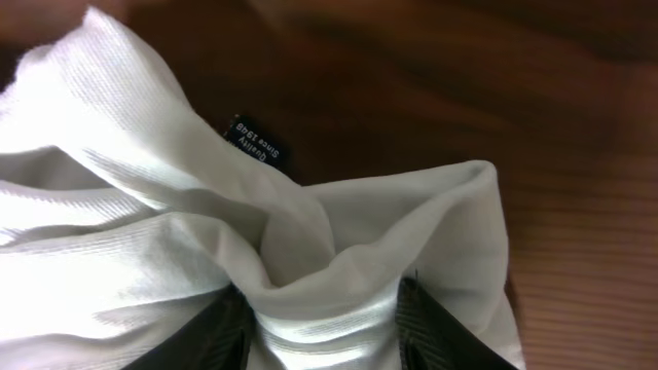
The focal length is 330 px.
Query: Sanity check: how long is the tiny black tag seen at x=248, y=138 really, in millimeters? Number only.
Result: 16
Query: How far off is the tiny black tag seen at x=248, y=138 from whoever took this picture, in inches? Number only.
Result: 3.4
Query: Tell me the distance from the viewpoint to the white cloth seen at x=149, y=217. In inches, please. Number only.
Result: 3.5
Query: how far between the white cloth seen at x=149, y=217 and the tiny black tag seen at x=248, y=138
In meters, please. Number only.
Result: 0.035
